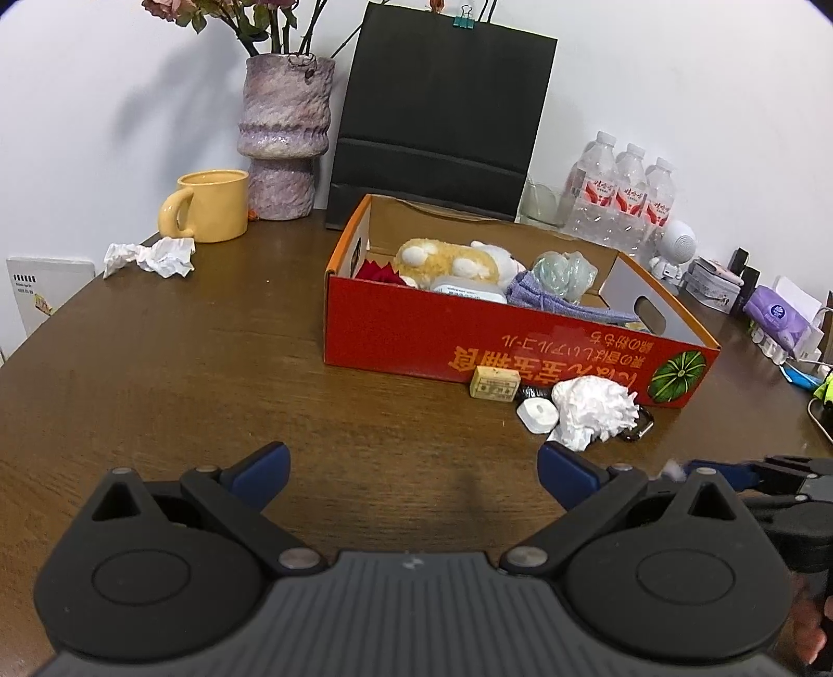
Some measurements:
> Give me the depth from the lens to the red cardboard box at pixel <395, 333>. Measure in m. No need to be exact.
0.25 meters or so.
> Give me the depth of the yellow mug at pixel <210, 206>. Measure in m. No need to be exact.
0.39 meters or so.
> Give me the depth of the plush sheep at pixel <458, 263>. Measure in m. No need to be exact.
0.33 meters or so.
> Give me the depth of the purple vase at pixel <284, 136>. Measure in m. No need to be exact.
0.43 meters or so.
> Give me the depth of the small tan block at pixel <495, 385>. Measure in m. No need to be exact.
0.27 meters or so.
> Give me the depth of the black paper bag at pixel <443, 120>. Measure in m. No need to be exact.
0.44 meters or so.
